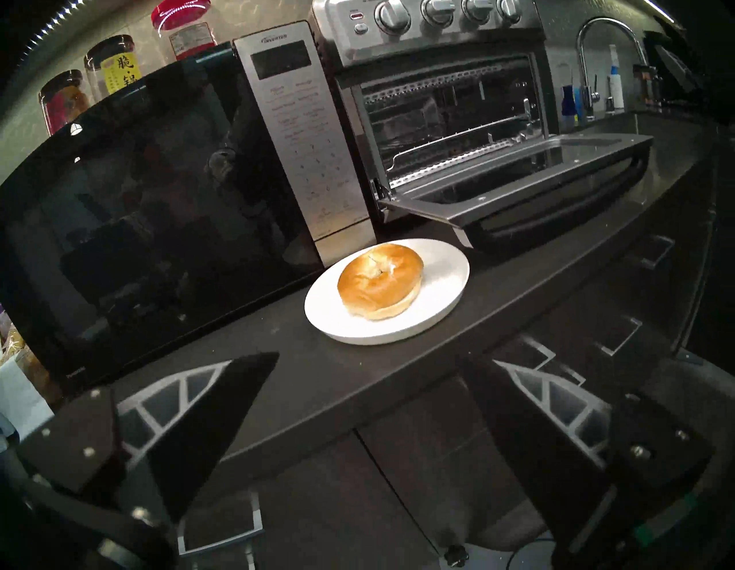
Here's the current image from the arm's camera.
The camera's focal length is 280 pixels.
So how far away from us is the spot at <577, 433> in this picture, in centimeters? 5.9
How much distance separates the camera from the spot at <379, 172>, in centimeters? 39.8
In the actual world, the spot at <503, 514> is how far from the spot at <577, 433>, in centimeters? 85.5
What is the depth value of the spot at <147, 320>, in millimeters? 321
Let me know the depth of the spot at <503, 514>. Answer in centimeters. 61.8
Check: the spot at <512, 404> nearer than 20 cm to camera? Yes.
